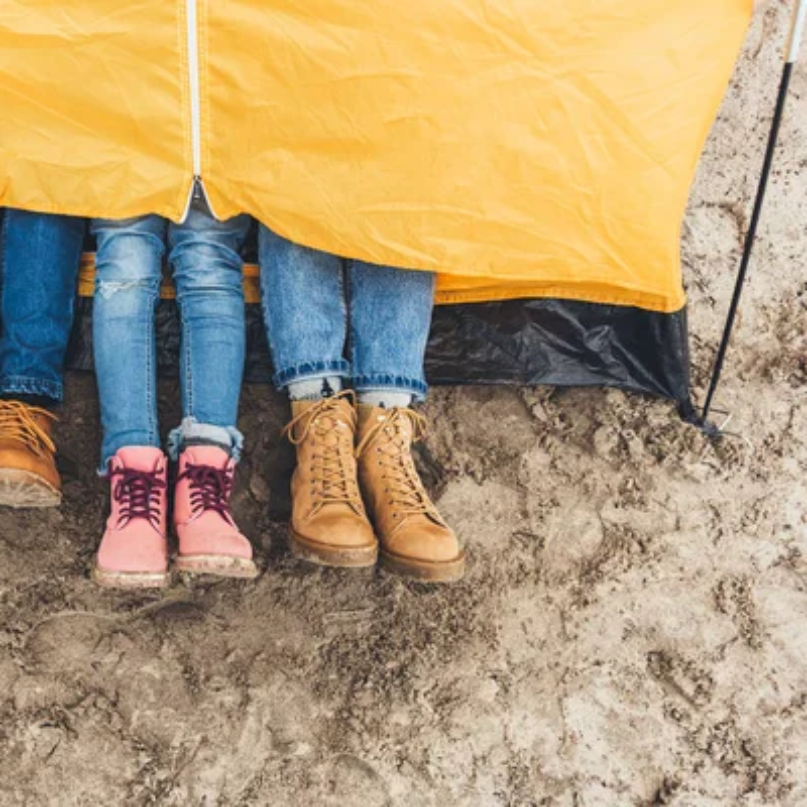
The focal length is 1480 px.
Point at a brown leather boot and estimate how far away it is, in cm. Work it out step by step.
Pixel: (404, 499)
Edges: (372, 406), (432, 580)
Size in the image = sqrt((432 - 372)^2 + (580 - 406)^2) = 184 px
Actual size: about 23.9 cm
Distance from the camera = focal length * actual size / size in the image = 1480 * 23.9 / 184 = 192.2 cm
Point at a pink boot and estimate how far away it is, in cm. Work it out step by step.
Pixel: (136, 523)
Edges: (130, 588), (142, 446)
Size in the image = sqrt((142 - 130)^2 + (588 - 446)^2) = 143 px
Actual size: about 17.9 cm
Distance from the camera = focal length * actual size / size in the image = 1480 * 17.9 / 143 = 185.3 cm
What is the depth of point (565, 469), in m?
2.11
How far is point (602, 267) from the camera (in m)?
1.90
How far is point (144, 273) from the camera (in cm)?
194.7
